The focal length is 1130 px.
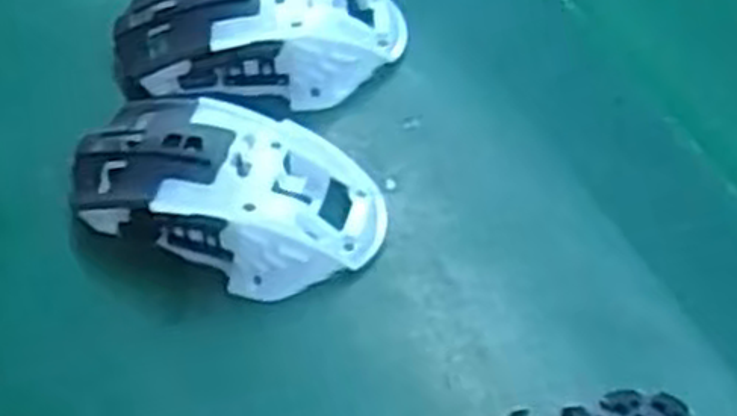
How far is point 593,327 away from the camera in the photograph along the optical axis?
40.5 centimetres

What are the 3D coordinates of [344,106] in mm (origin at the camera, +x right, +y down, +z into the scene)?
(-10, -41, 461)

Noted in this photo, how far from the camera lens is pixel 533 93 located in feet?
1.507

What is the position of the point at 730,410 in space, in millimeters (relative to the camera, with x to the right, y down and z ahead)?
(118, 67, 389)

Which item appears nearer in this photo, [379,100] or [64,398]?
[64,398]

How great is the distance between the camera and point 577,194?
0.432m

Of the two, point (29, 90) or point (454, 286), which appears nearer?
point (454, 286)

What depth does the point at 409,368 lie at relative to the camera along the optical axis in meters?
0.395

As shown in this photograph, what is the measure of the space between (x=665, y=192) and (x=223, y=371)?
0.177 metres

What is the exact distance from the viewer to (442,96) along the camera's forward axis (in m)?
0.463

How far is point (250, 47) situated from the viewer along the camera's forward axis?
43.5 cm

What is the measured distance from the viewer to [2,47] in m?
0.477

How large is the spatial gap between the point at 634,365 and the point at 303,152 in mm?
137

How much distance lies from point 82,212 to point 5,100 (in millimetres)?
83

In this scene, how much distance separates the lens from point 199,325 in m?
0.403

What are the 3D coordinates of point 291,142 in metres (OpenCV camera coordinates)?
(-0.028, -0.024, 0.413)

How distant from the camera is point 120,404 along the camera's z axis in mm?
385

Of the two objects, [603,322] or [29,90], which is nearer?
[603,322]

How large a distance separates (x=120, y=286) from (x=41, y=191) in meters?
0.054

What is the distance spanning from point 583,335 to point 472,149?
87 mm

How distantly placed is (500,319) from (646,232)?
6.4cm
